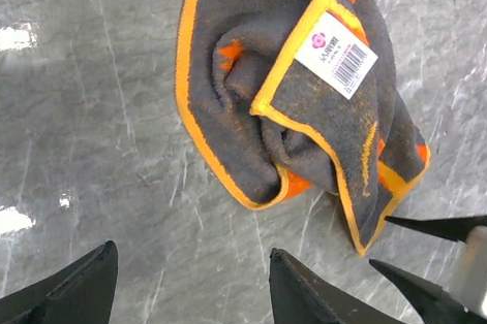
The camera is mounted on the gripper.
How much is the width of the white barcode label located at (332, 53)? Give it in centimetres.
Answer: 3.0 centimeters
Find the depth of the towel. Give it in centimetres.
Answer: 25.2 centimeters
